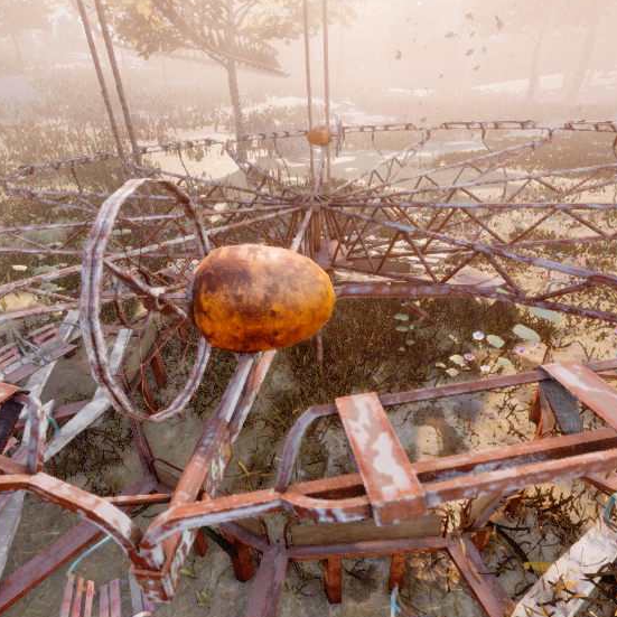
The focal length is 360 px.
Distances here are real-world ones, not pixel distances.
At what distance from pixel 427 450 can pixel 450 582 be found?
1.74m

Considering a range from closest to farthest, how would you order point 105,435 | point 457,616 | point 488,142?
1. point 457,616
2. point 105,435
3. point 488,142

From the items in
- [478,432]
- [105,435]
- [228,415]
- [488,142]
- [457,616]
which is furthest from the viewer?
[488,142]

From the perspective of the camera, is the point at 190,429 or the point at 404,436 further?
the point at 190,429

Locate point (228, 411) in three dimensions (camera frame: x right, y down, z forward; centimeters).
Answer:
(-28, 36, 126)

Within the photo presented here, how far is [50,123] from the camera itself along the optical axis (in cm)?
3028

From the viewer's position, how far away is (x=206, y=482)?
40.6 inches

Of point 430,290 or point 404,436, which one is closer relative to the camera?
point 404,436

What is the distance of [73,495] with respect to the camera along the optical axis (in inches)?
30.0

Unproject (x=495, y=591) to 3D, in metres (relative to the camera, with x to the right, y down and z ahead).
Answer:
(1.66, 2.52, 3.40)

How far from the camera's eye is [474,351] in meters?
7.48

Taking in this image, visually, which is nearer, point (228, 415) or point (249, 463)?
point (228, 415)

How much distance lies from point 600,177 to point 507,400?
54.1 ft

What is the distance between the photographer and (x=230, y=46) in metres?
22.4

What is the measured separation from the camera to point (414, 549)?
3710 millimetres

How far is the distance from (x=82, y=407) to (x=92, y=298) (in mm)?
5598

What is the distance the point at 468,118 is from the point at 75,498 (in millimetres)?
47747

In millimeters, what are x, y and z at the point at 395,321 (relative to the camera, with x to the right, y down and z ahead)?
(2004, 293, 8422)

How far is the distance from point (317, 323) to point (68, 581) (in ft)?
9.65

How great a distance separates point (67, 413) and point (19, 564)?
1.90 meters

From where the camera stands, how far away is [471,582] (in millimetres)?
3458

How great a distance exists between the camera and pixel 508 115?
43.2 metres

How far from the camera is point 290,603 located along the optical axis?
13.8 feet
